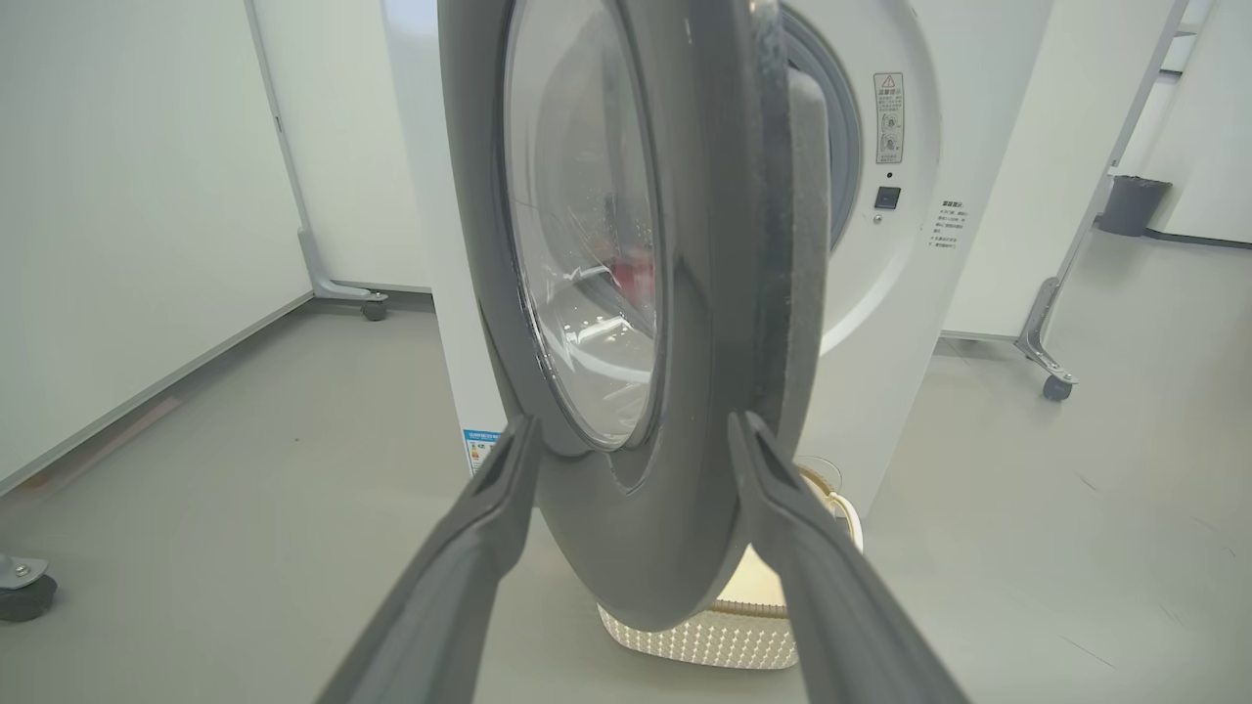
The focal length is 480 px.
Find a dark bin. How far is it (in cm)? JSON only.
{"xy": [1137, 194], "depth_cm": 236.3}
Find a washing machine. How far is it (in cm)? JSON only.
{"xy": [676, 187], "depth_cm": 11.3}
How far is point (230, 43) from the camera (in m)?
0.86
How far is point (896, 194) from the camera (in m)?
0.46
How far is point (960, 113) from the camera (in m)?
0.41
